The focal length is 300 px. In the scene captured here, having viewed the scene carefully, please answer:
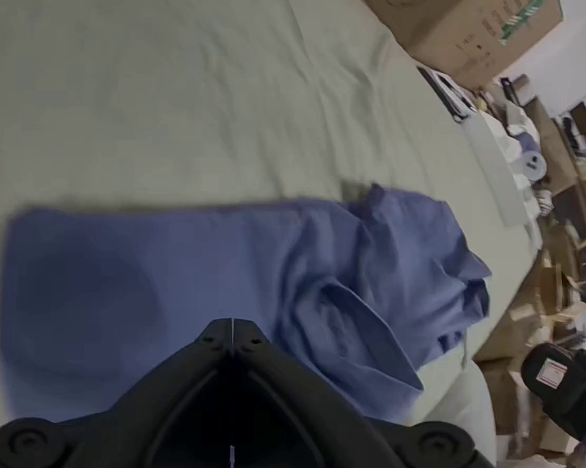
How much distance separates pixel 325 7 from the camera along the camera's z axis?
0.45 m

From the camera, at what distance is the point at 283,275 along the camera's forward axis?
207mm

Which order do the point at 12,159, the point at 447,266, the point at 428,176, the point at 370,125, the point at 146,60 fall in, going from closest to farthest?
the point at 12,159, the point at 146,60, the point at 447,266, the point at 370,125, the point at 428,176

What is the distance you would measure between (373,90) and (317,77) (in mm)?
112

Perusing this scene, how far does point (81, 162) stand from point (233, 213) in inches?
4.21

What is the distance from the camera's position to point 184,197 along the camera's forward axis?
0.19 metres

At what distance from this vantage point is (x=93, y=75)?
171 millimetres

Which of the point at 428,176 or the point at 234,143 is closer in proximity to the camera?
the point at 234,143

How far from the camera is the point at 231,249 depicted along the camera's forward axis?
18.9 cm

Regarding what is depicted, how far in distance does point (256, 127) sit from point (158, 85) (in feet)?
0.30

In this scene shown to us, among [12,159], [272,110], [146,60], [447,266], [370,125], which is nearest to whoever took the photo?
[12,159]

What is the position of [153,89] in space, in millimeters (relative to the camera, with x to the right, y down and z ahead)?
(-107, -113, 197)

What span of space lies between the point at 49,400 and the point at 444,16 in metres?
0.87

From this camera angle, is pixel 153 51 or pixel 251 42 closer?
pixel 153 51

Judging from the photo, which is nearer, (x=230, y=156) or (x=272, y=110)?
(x=230, y=156)

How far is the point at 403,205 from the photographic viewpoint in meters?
0.28

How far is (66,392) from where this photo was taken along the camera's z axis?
111 mm

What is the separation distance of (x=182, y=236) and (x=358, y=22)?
0.59 metres

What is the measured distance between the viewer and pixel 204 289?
0.566 ft

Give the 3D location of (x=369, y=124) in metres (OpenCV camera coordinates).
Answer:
(0.097, -0.131, 0.347)

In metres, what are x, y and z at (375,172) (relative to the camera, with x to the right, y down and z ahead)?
(0.092, -0.065, 0.318)

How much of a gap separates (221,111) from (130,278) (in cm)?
15.4

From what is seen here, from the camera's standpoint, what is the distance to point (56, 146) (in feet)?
0.47
